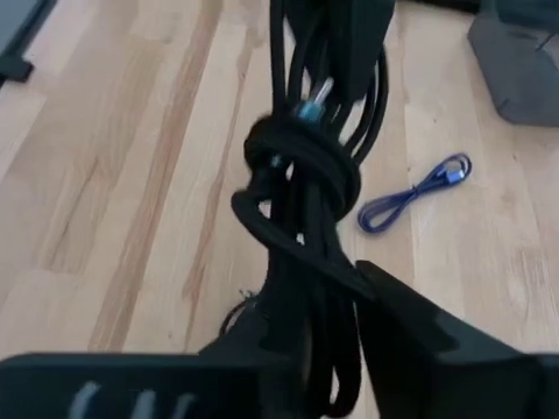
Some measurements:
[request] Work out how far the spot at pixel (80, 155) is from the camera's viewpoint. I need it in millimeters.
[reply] 348 millimeters, roughly.
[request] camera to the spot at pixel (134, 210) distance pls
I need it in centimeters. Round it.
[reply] I'd estimate 33 centimeters.
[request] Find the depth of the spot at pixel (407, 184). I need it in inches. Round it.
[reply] Looks like 15 inches.
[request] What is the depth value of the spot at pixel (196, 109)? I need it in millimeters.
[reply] 390 millimeters from the camera.
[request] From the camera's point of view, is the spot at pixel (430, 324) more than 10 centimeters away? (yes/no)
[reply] no
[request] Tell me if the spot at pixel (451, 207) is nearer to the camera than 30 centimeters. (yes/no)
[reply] no
